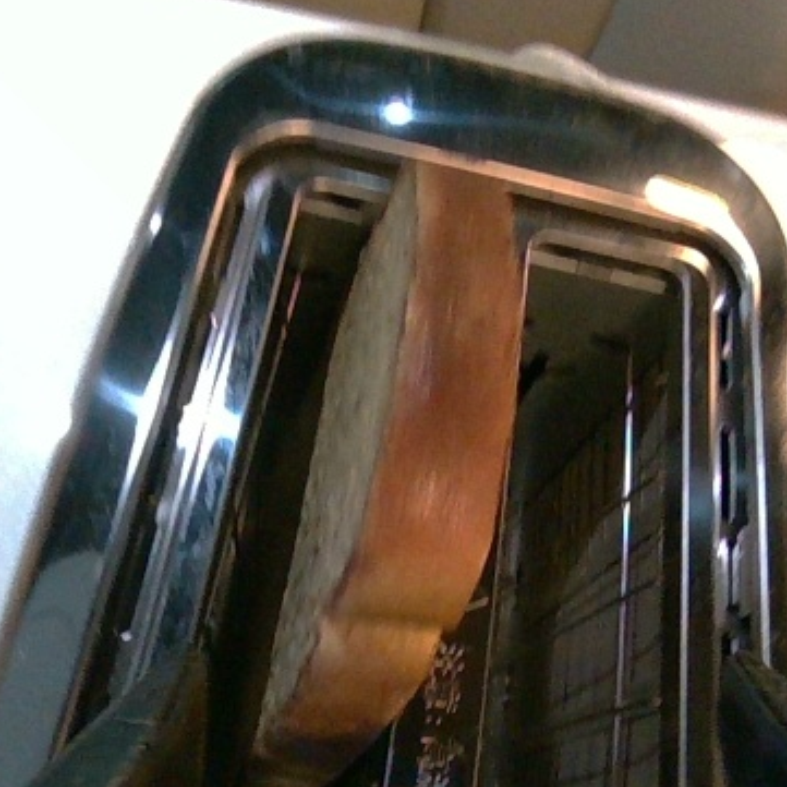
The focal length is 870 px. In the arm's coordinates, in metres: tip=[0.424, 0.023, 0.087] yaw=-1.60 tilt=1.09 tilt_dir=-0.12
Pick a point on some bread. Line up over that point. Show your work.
Bread: pixel (400, 474)
Going straight down, the gripper lands at: (376, 785)
Gap right in the picture ≈ -0.005 m (as if seen from straight overhead; perspective puts the point's pixel right of the landing spot)
Gap up in the picture ≈ 0.034 m
Picture right, in the arm's axes = (cos(yaw), sin(yaw)) = (cos(-1.60), sin(-1.60)) = (-0.029, -1.000)
Picture up, in the arm's axes = (-sin(yaw), cos(yaw)) = (1.000, -0.029)
Move = gap right · picture right + gap up · picture up = -0.005 · (-0.029, -1.000) + 0.034 · (1.000, -0.029) = (0.034, 0.004) m
Goal = tip + move = (0.424, 0.023) + (0.034, 0.004) = (0.458, 0.027) m
Length of the move = √(0.034² + 0.004²) = 0.034 m
Lined up before the move (within 0.02 m)? 0.034 ≥ 0.02, so no
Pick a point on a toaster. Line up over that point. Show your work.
Toaster: pixel (236, 147)
Going straight down, the gripper lands at: (376, 785)
Gap right in the picture ≈ -0.038 m
Gap up in the picture ≈ 0.133 m
Picture right, in the arm's axes = (cos(yaw), sin(yaw)) = (cos(-1.60), sin(-1.60)) = (-0.029, -1.000)
Picture up, in the arm's axes = (-sin(yaw), cos(yaw)) = (1.000, -0.029)
Move = gap right · picture right + gap up · picture up = -0.038 · (-0.029, -1.000) + 0.133 · (1.000, -0.029) = (0.134, 0.034) m
Goal = tip + move = (0.424, 0.023) + (0.134, 0.034) = (0.558, 0.057) m
Length of the move = √(0.134² + 0.034²) = 0.138 m
Lined up before the move (within 0.02 m)? 0.138 ≥ 0.02, so no
